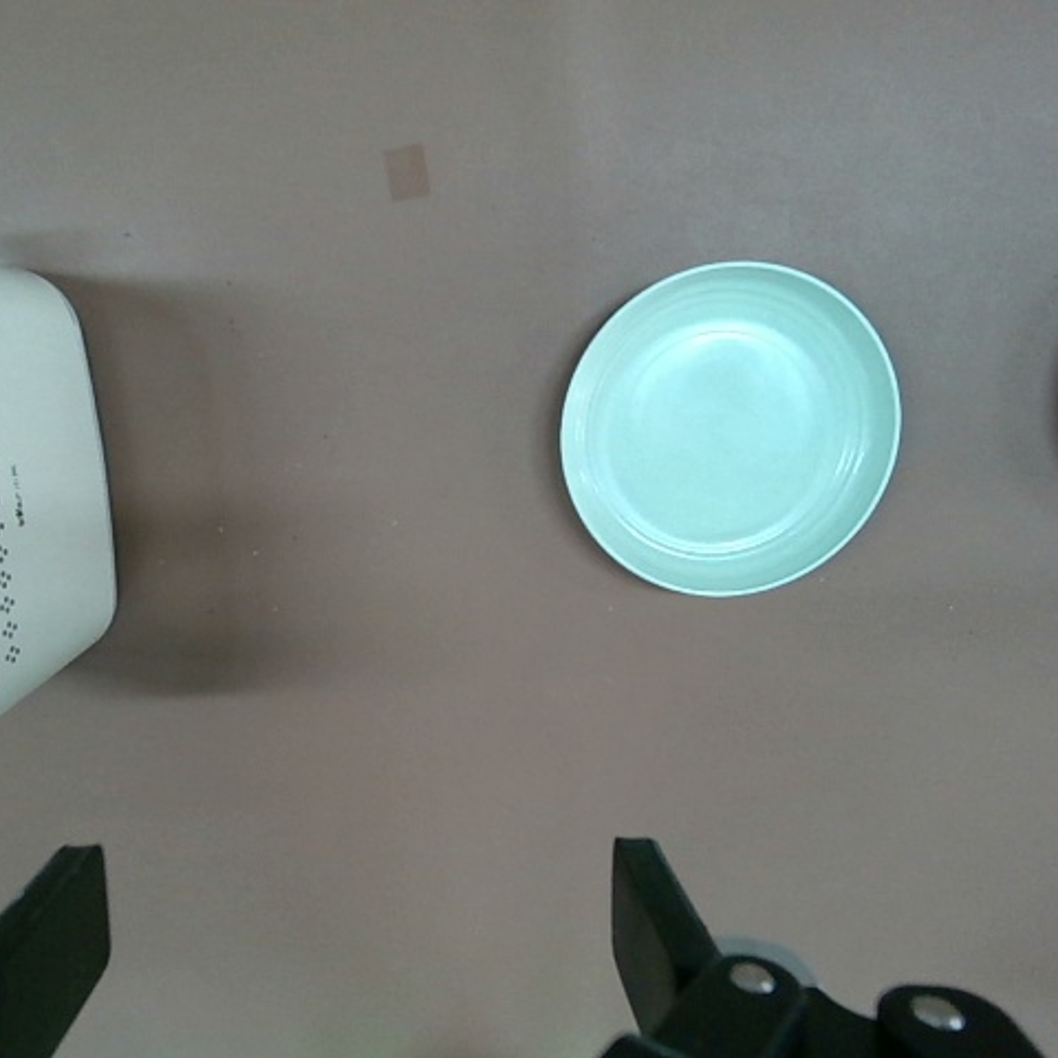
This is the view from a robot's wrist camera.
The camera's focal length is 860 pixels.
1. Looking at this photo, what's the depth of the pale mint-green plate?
52.2 cm.
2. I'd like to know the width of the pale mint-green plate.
19.8 cm.
